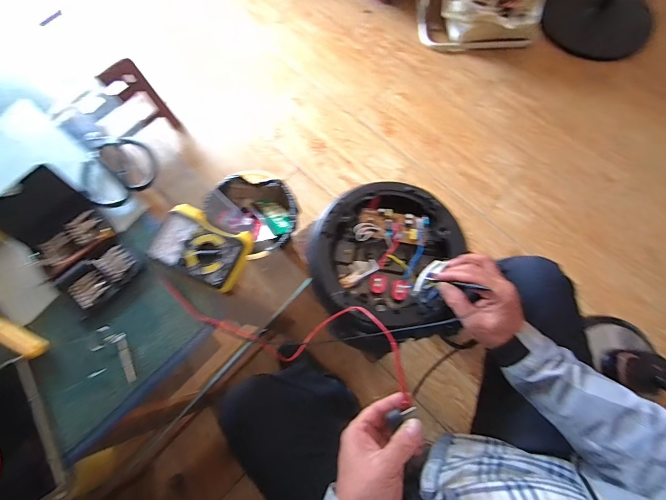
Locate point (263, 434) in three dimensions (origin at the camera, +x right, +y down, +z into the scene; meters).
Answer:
(-0.116, 0.307, 0.550)

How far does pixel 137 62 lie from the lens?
1.186 metres

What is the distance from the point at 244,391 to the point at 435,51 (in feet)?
4.770

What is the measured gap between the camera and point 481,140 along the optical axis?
4.061 feet

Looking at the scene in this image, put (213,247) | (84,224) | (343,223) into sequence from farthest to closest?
1. (343,223)
2. (84,224)
3. (213,247)

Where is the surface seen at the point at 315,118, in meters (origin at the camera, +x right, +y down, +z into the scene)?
(-0.071, -0.528, 1.326)

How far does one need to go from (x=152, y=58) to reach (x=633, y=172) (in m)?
1.763

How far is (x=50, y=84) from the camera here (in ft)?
3.423

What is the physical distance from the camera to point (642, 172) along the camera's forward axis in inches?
45.87

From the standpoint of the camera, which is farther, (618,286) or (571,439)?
(618,286)

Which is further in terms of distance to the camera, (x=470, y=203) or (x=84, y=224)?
(x=470, y=203)

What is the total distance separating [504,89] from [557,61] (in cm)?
24.2

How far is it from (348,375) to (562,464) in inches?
24.78

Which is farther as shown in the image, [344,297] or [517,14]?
[517,14]

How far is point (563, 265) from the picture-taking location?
109.4 centimetres

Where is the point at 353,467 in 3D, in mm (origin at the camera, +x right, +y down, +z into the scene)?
(22, 239, 364)

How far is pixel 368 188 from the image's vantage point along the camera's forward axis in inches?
22.64

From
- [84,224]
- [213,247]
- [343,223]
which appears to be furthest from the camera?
[343,223]

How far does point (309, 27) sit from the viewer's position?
1.394m

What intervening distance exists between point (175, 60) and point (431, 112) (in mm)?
985

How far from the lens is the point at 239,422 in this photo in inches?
21.56

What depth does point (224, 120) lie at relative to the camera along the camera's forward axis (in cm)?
133.5

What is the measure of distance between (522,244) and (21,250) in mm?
1260
